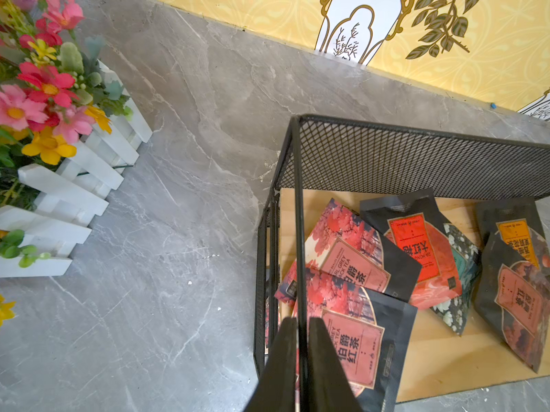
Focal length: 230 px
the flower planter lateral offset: left by 24.3 cm
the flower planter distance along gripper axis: 15.7 cm
